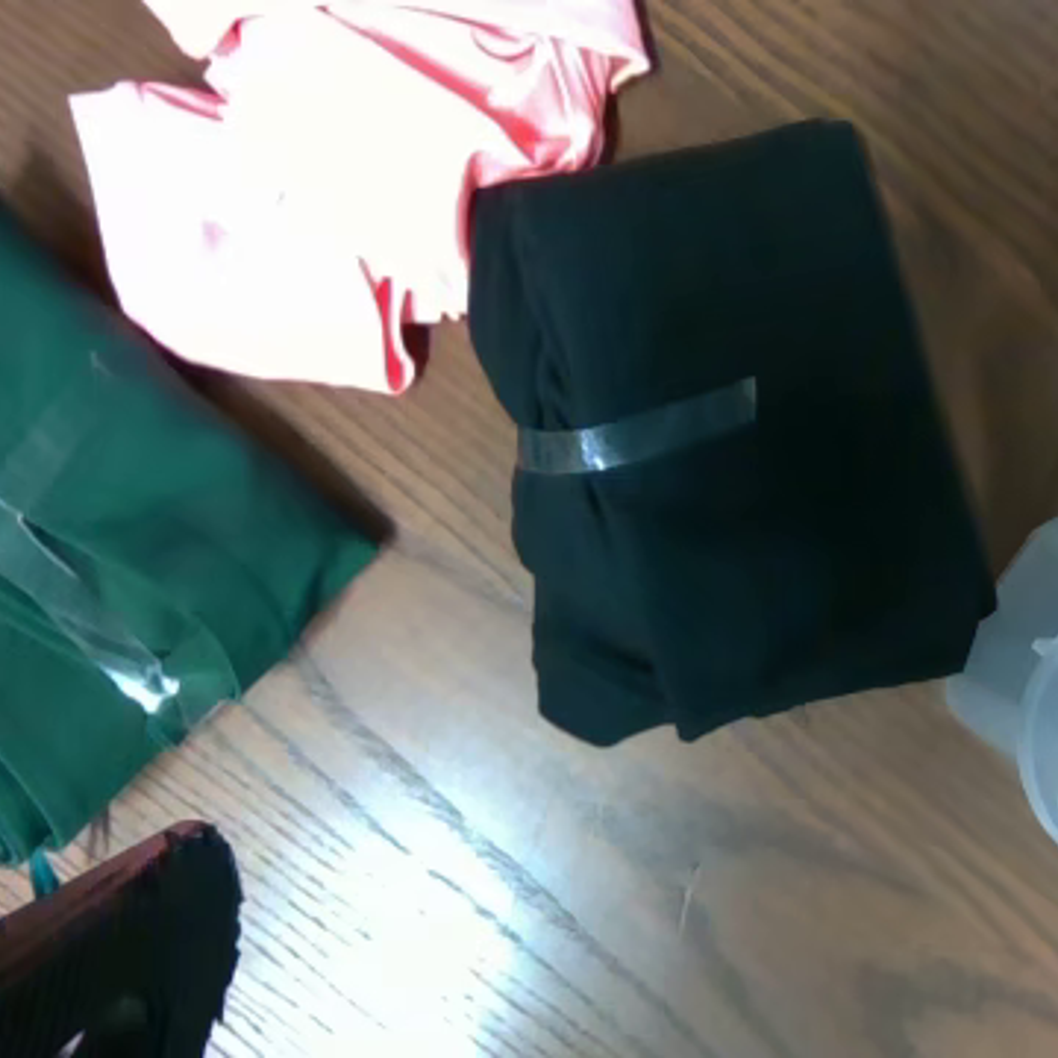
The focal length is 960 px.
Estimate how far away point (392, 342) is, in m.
0.296
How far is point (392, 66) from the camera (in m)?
0.274
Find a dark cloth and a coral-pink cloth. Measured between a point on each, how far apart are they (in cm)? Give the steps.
Dark cloth: at (759, 562), depth: about 27.0 cm
Coral-pink cloth: at (283, 186), depth: about 29.3 cm
Difference in the image plane: about 18.5 cm
Depth difference = 29.3 - 27.0 = 2.3 cm
Total distance = sqrt(difference in the image plane^2 + depth difference^2) = sqrt(18.5^2 + 2.3^2) = 18.6 cm
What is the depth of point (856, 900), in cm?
30.8
